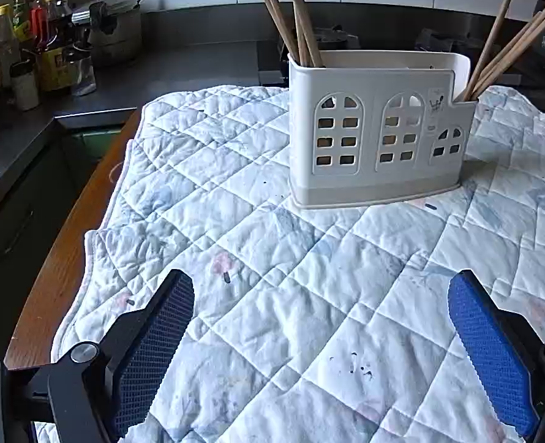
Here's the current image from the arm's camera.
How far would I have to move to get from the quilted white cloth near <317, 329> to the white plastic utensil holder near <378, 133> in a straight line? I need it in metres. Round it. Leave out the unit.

0.18

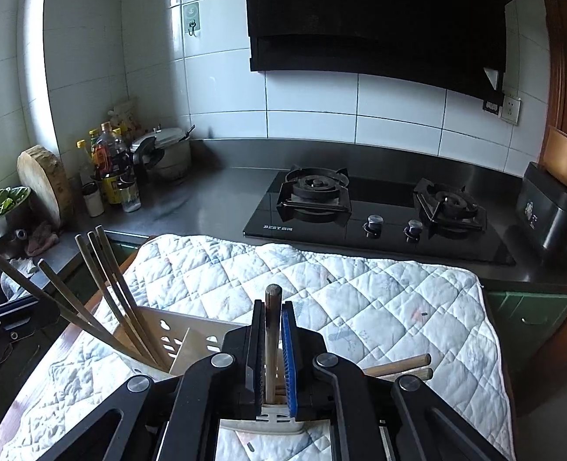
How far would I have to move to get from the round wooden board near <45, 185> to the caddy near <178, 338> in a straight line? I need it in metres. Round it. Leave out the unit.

0.71

